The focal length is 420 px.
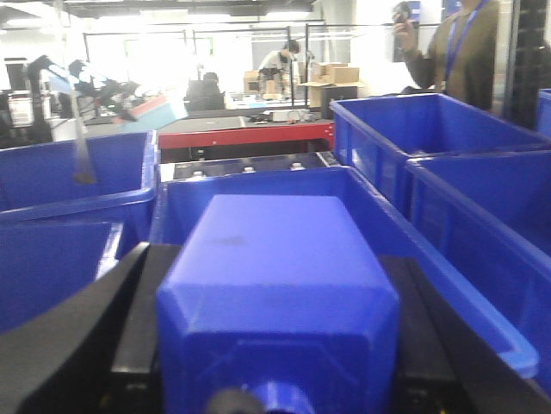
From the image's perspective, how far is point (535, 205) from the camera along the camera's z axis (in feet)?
2.65

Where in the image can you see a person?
(466, 42)

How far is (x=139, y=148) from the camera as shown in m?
0.99

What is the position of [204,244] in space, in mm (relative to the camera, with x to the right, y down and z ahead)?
(-12, 12, 89)

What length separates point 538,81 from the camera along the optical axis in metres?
1.06

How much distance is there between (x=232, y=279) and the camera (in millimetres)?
76

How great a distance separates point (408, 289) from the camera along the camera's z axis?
0.10 meters

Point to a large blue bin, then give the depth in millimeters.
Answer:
[258, 184], 769 millimeters

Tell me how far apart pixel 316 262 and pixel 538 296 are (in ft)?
1.60

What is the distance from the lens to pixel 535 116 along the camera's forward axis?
1.07 meters

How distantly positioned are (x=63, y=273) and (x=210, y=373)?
62.4 centimetres

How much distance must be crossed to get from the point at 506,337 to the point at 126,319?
37.8 cm

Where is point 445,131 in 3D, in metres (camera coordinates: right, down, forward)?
(0.503, -0.155, 1.173)

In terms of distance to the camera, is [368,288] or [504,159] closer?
[368,288]

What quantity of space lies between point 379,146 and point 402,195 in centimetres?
13.4

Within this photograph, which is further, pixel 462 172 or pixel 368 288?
pixel 462 172

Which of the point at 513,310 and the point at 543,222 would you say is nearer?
the point at 513,310

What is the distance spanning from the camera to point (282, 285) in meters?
0.07

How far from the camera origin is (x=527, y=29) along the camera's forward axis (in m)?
1.01
